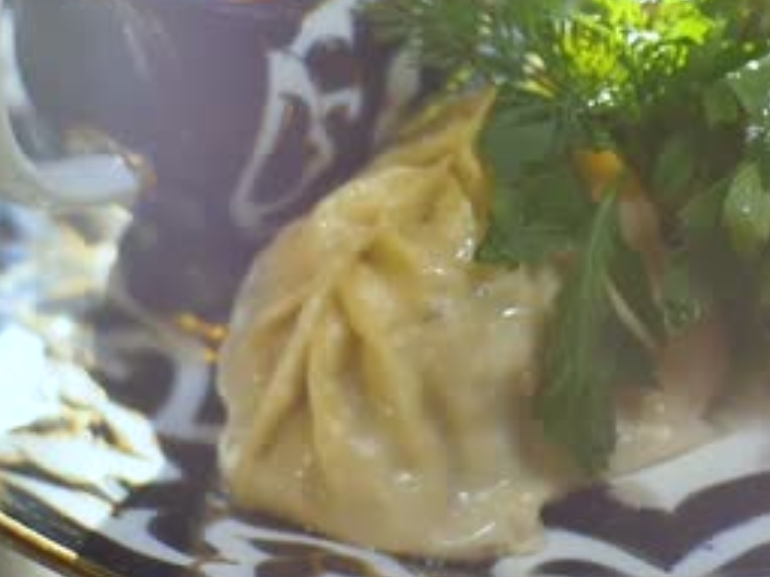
Can the hand, opened 40 millimetres, get around the dumpling with pleated top at pixel [418, 367]?
Answer:
no
I need the actual distance from the fresh parsley garnish at pixel [677, 104] to the dumpling with pleated top at pixel [418, 367], not the on-screen one. Give it in millimeters. Number only.
Answer:
57
